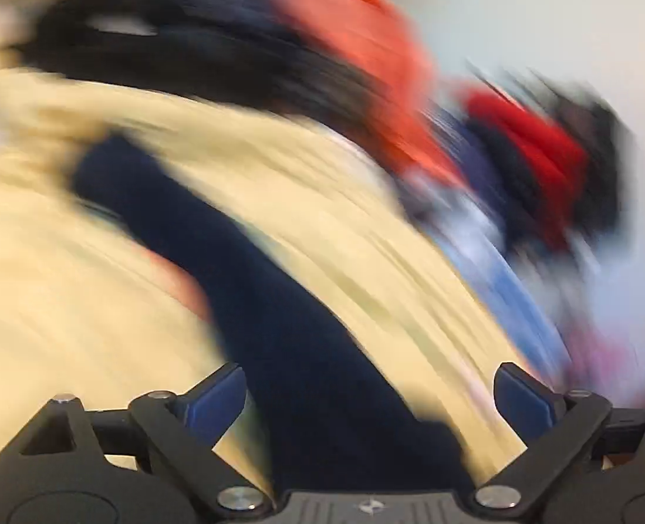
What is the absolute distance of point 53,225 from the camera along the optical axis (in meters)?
0.19

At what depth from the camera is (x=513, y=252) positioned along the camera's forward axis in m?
1.45

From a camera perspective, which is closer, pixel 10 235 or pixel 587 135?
pixel 10 235

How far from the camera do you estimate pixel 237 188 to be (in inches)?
12.62

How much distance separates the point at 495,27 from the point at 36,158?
8.012 feet

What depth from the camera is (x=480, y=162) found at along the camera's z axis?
4.536 feet

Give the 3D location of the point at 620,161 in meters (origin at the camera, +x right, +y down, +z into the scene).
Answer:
(1.175, -0.409, 1.428)

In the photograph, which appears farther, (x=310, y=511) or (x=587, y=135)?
(x=587, y=135)

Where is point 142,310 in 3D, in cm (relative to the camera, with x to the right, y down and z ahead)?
(-8.4, 2.2, 19.2)

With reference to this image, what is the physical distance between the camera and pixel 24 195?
185 millimetres

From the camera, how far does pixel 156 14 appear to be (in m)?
0.34

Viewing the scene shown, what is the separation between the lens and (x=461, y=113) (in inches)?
61.61

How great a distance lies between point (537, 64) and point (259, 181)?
218.5cm

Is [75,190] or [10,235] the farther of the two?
[75,190]

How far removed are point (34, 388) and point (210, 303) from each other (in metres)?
0.11

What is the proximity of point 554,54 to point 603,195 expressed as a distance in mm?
872

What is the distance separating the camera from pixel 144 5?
13.38 inches

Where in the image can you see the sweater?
(258,295)
